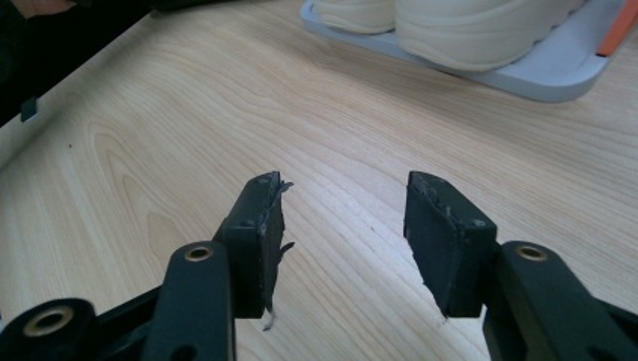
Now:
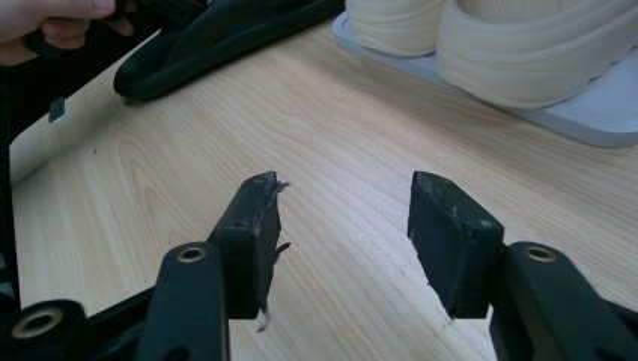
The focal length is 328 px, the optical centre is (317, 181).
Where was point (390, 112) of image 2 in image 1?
[357, 86]
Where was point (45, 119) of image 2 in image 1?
[17, 119]
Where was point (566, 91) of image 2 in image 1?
[513, 51]
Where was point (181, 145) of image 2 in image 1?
[156, 132]
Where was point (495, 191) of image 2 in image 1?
[455, 149]
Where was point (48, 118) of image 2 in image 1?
[20, 117]
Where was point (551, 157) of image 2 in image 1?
[504, 114]
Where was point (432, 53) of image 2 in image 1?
[393, 29]
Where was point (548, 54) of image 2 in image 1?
[492, 15]
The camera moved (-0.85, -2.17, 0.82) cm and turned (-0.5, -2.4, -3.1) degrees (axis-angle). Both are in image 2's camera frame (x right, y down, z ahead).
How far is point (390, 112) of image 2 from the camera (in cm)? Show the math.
Same point in image 1: (357, 86)
Lens distortion: small
Without the rotation = (357, 86) rotated by (0.5, 2.4, 3.1) degrees = (376, 85)
Shift in y = 85 - 112 = -27 px
Pixels from centre = 85 - 181 = -96 px
Depth = (focal length * move down - pixels from centre * move ahead) / shift = (328 * (-2.17) - (-96) * 0.82) / (-27) = (-711.76 - (-78.72)) / (-27) = -633.04 / (-27) = 23.4 cm
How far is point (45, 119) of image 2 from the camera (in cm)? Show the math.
Same point in image 1: (17, 119)
Lens distortion: small
Without the rotation = (17, 119) rotated by (0.5, 2.4, 3.1) degrees = (44, 103)
Shift in y = 103 - 119 = -16 px
Pixels from centre = 103 - 181 = -78 px
Depth = (focal length * move down - pixels from centre * move ahead) / shift = (328 * (-2.17) - (-78) * 0.82) / (-16) = (-711.76 - (-63.96)) / (-16) = -647.8 / (-16) = 40.5 cm
